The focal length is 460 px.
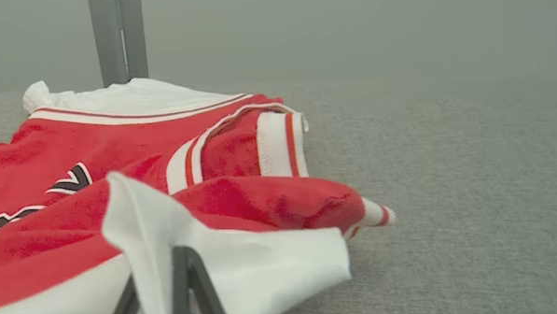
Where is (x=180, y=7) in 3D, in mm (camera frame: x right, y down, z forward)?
(-135, -205, 656)

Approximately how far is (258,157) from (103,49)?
51.3 centimetres

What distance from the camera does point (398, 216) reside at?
9.71 inches

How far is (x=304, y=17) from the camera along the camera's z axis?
2.237ft

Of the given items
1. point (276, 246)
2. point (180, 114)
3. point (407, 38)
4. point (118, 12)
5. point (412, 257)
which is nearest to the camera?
point (276, 246)

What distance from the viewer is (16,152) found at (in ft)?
0.83

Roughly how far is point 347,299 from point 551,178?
15.6cm

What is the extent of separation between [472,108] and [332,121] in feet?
0.33

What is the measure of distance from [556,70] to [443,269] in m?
0.64

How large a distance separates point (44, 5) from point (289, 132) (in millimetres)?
530

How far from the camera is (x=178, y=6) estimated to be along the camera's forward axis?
25.75 inches

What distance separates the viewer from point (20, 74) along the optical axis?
25.97 inches

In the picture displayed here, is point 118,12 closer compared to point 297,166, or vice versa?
point 297,166

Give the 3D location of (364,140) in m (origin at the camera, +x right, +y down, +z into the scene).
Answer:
(0.050, -0.009, 0.310)

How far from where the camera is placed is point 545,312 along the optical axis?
20.6cm

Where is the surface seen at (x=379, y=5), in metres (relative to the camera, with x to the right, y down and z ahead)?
(0.123, -0.194, 0.685)

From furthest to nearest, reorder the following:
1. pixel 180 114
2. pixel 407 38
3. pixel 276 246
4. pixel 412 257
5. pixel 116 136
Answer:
pixel 407 38
pixel 180 114
pixel 116 136
pixel 412 257
pixel 276 246

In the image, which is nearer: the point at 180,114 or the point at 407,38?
the point at 180,114

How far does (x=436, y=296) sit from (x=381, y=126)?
0.14m

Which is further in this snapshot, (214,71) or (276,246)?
(214,71)

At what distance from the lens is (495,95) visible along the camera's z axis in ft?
1.29

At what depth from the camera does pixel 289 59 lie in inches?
28.02

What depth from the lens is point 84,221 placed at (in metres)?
0.19
